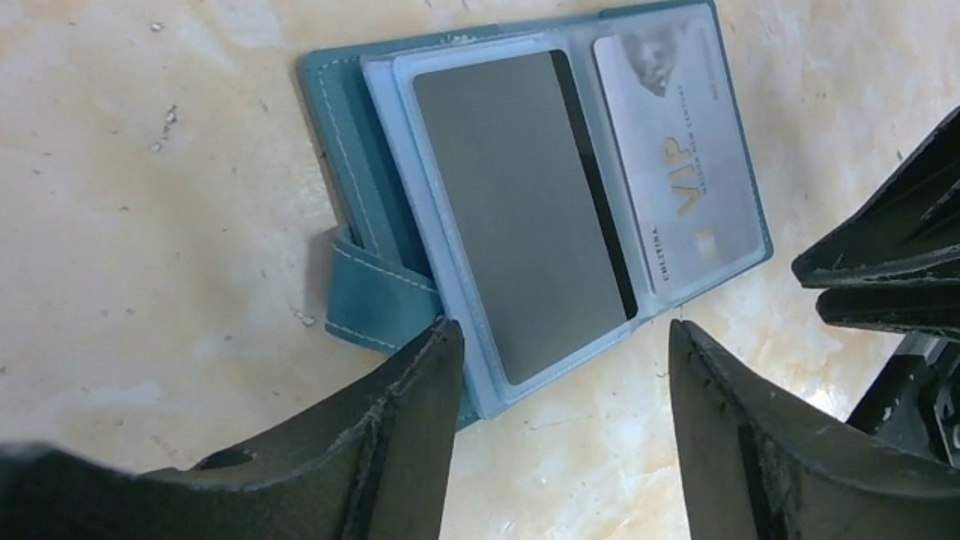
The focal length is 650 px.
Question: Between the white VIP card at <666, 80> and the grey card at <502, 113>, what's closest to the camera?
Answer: It's the grey card.

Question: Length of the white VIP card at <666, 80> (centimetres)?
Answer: My estimate is 9.2 centimetres.

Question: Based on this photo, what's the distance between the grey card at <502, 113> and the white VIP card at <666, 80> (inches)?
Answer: Close to 2.6 inches.

